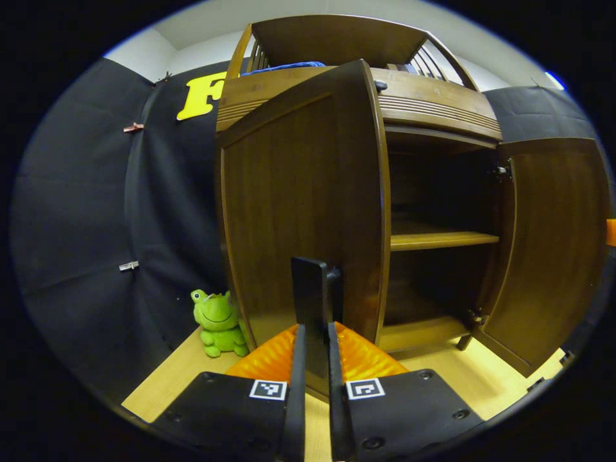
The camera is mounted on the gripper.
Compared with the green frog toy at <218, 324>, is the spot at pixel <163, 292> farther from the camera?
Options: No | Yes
Yes

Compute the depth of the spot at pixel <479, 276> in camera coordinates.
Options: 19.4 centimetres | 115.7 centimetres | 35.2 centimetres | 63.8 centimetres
35.2 centimetres

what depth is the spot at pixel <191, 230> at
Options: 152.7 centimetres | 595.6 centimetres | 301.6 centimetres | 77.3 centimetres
77.3 centimetres

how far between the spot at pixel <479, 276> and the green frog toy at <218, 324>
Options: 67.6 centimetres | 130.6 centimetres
67.6 centimetres

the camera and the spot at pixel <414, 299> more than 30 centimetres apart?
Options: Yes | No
Yes

